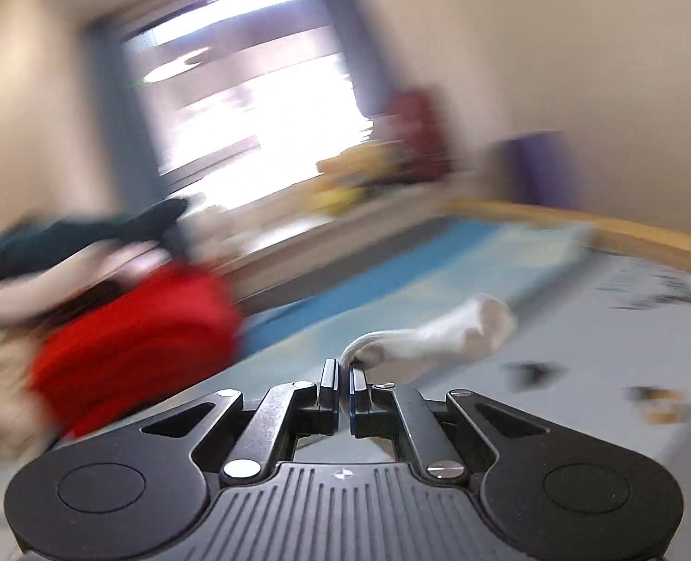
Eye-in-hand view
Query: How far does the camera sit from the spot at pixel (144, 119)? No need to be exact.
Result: The camera is 152 cm from the spot at pixel (144, 119).
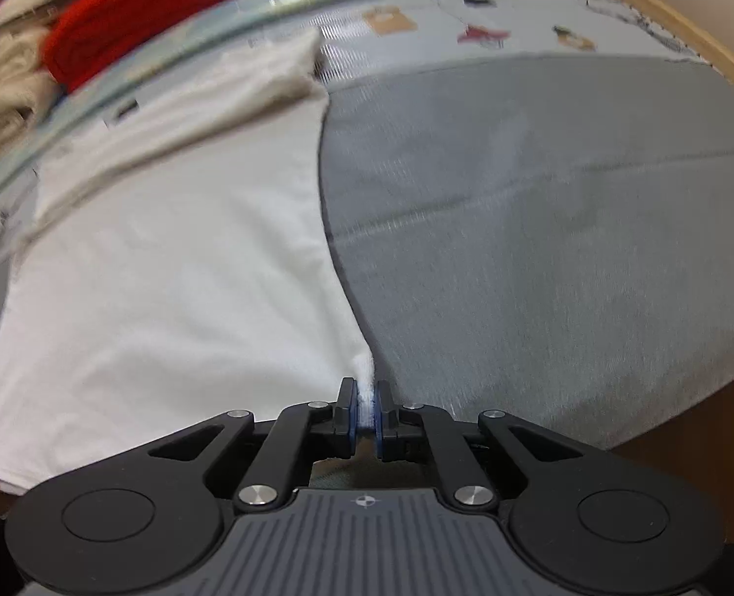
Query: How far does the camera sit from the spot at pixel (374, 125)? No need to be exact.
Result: The camera is 30 cm from the spot at pixel (374, 125).
